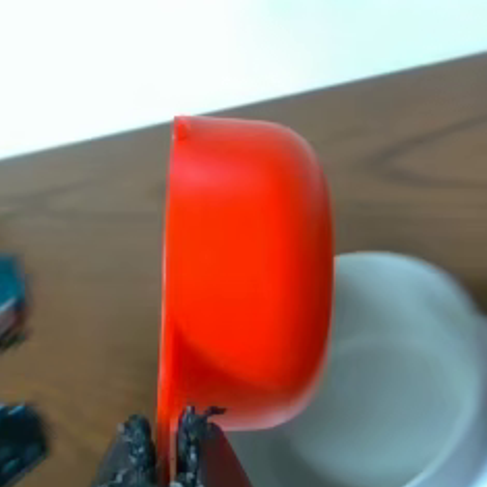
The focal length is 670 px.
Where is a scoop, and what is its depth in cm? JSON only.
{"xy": [247, 245], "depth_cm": 10.4}
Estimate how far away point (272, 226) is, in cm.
10.4
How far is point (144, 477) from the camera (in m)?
0.083
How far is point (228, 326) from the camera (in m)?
0.102
